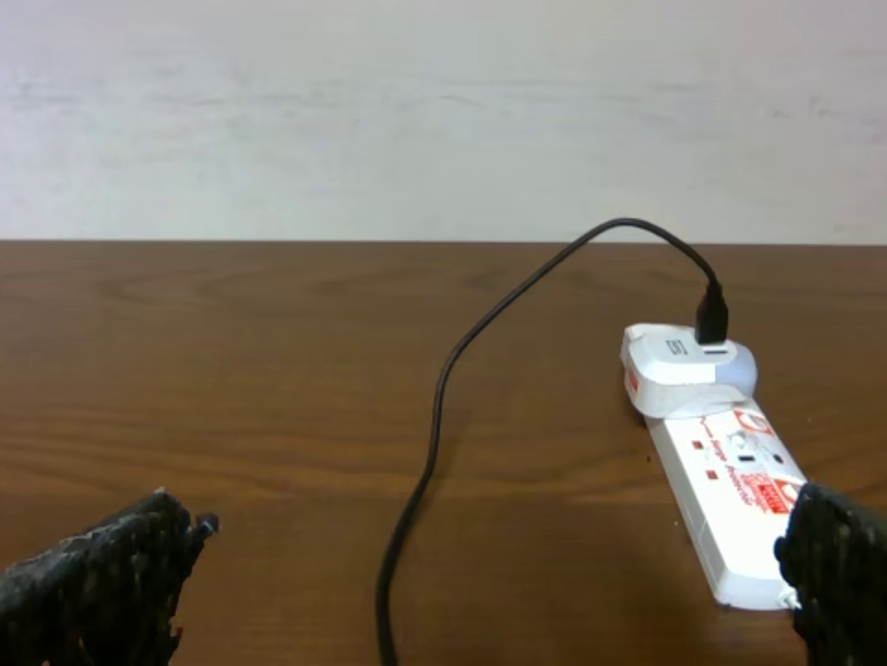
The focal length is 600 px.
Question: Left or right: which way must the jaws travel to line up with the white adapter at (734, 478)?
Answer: Easy: right.

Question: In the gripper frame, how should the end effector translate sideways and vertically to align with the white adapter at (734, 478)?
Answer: It's 0.129 metres right and 0.120 metres down.

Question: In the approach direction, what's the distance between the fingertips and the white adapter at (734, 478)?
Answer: Close to 0.170 metres.

